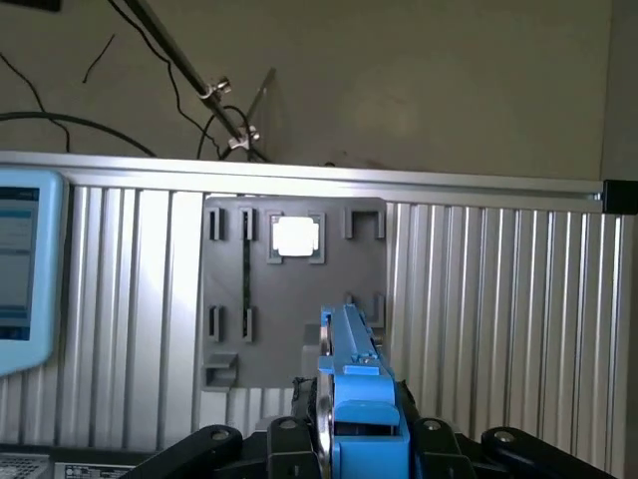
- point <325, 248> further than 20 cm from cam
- Yep
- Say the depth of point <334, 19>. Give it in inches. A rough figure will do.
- 52 in
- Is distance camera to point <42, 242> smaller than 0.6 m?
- Yep
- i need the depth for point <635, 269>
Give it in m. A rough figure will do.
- 0.47 m
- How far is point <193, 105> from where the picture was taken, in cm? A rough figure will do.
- 130 cm
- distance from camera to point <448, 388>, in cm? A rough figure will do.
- 45 cm
